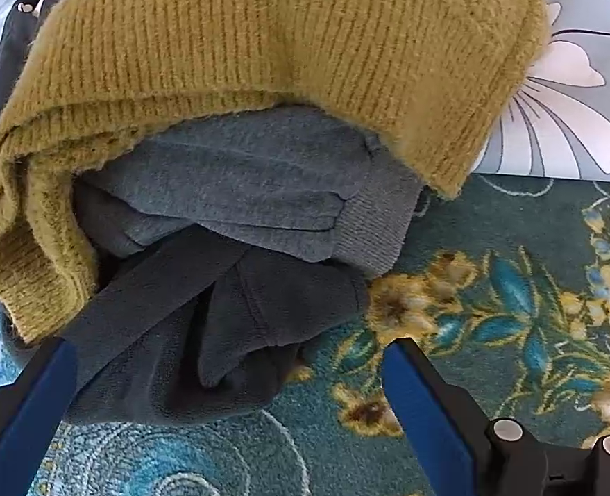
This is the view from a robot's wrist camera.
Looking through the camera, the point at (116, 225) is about 6.3 inches away.
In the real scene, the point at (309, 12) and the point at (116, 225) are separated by 4.4 inches, point to point.
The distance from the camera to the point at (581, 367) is 7.8 inches.
